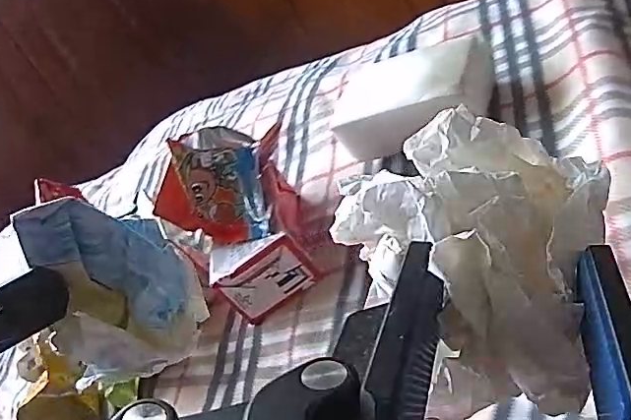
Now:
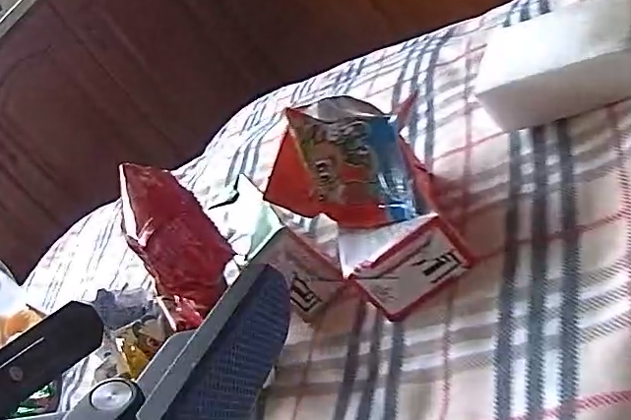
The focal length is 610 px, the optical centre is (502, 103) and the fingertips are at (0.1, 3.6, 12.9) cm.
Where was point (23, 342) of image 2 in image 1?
out of view
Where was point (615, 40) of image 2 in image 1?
[448, 86]
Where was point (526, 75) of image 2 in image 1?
[371, 113]
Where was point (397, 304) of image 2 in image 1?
[255, 310]
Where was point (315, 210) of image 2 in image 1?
[195, 226]
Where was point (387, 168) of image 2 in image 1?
[249, 192]
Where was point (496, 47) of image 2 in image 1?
[354, 86]
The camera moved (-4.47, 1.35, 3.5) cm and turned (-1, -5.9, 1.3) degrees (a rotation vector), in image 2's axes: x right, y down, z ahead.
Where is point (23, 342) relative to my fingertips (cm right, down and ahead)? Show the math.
In image 1: out of view, so can't triangulate
Depth by eye ≈ 14.7 cm
Right of the camera ≈ -16.4 cm
Down from the camera ≈ 8.1 cm
Offset = (right, down, depth) − fingertips = (-16.4, 8.1, 14.7) − (0.1, 3.6, 12.9) = (-16.5, 4.5, 1.8) cm
Between the fingers? no
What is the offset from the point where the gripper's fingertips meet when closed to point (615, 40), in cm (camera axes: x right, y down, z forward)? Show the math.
In image 1: (448, 86)
Lens distortion: small
Corrected for the turn = (448, 86) rotated by (1, 5.9, -1.3) degrees = (510, 76)
Disparity in x = 510 − 615 = -105 px
Pixels from centre = 510 − 502 = 8 px
Depth = (focal length × move right − pixels from centre × move ahead) ÷ disparity = (610 × (-4.47) − 8 × 3.5) ÷ (-105) = (-2726.7 − 28) ÷ (-105) = -2754.7 ÷ (-105) = 26.2 cm
Right of the camera = (x − centre x) × depth ÷ focal length = (615 − 502) × 26.2 ÷ 610 = 4.9 cm
Down from the camera = (y − centre y) × depth ÷ focal length = (40 − 103) × 26.2 ÷ 610 = -2.7 cm
Offset = (right, down, depth) − fingertips = (4.9, -2.7, 26.2) − (0.1, 3.6, 12.9) = (4.8, -6.3, 13.3) cm
Between the fingers? no
